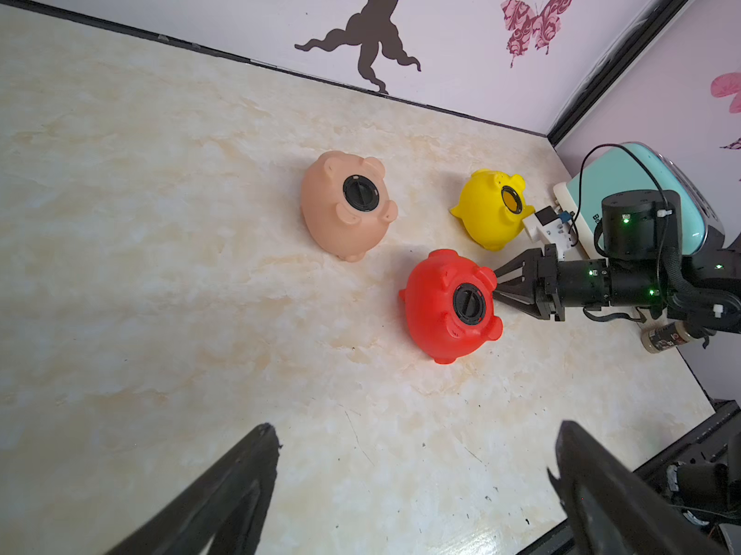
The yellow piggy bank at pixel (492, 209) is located 40.6 centimetres from the end effector's fingertips.
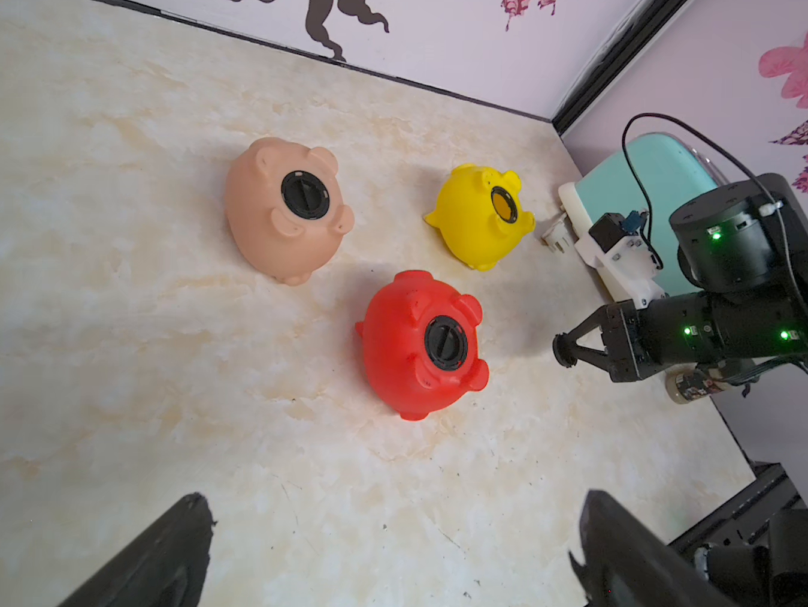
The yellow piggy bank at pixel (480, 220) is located 39.6 centimetres from the end effector's fingertips.
